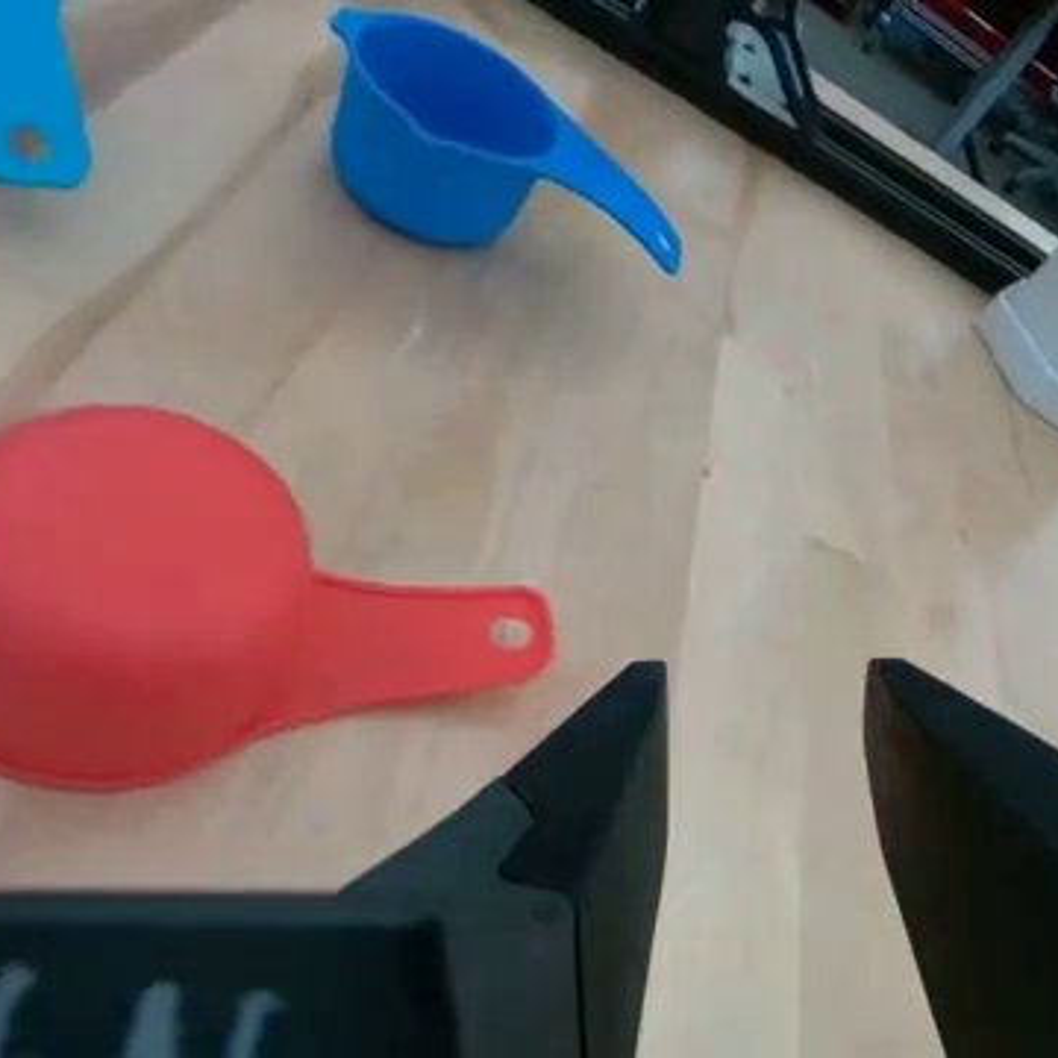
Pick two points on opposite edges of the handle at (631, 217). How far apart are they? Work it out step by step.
Actual size ~ 6.2 cm
Edge pixels: (555, 145), (679, 262)
Apparent size = sqrt((679 - 555)**2 + (262 - 145)**2) = 170 px
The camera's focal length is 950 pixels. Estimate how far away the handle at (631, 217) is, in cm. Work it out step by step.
Distance from the camera = focal length * actual size / apparent size = 950 * 6.2 / 170 = 34.6 cm
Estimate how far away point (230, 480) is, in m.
0.194
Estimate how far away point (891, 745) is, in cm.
9.5
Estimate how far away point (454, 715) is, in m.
0.239
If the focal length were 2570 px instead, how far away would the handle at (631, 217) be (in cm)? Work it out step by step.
Distance from the camera = focal length * actual size / apparent size = 2570 * 6.2 / 170 = 93.7 cm
